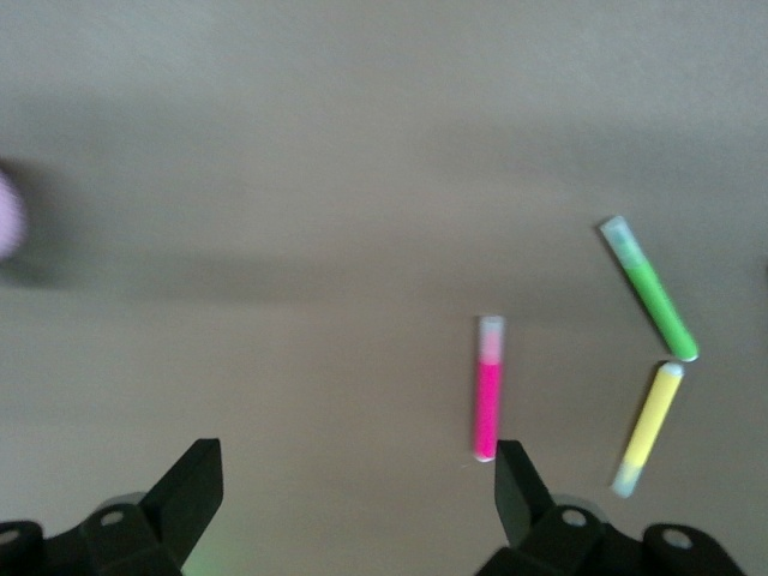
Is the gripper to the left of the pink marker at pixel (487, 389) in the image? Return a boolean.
True
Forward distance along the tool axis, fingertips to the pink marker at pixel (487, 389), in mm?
About 198 millimeters along the axis.
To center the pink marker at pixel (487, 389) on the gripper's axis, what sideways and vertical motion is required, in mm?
Go 88 millimeters right and 31 millimeters down.
